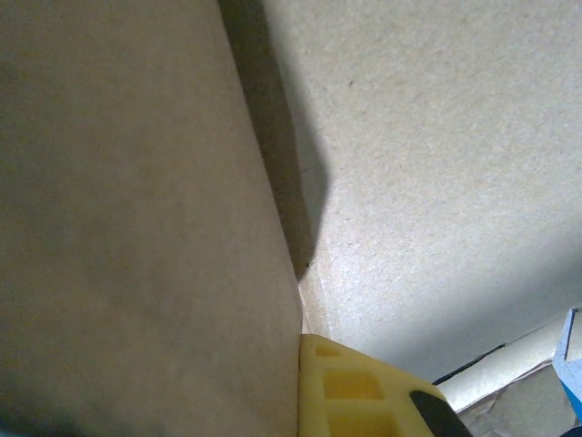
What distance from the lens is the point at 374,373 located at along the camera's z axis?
2.75 inches

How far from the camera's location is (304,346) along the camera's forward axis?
8.3cm

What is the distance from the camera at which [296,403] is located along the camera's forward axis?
0.199 ft

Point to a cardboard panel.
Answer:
(135, 228)

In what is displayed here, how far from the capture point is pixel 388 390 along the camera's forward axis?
0.064 meters

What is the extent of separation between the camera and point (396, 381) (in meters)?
0.066

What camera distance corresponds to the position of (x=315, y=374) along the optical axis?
0.070m
